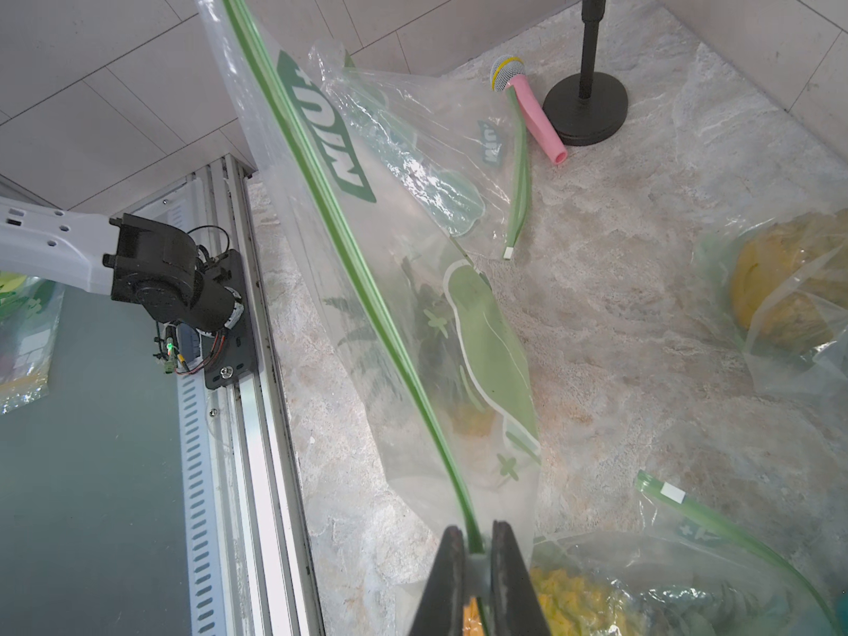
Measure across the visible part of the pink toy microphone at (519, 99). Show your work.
Physical size ~ 15.3 cm
Opposite edges: (499, 58), (548, 156)
Size in the image = sqrt((548 - 499)**2 + (156 - 58)**2) = 110 px
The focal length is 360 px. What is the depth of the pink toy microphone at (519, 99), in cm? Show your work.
Distance from the camera = focal length * physical size / size in the image = 360 * 15.3 / 110 = 50.1 cm
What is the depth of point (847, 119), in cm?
37.8
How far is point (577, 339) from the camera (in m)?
0.401
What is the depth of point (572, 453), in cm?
36.3
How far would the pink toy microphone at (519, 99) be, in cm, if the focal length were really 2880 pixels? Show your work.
Distance from the camera = focal length * physical size / size in the image = 2880 * 15.3 / 110 = 400.6 cm
